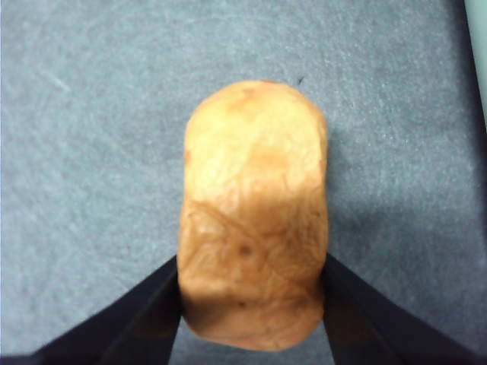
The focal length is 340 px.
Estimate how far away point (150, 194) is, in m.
0.142
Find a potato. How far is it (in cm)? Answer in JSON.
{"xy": [254, 231], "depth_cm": 9.3}
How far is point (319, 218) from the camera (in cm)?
10.1
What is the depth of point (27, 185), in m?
0.138
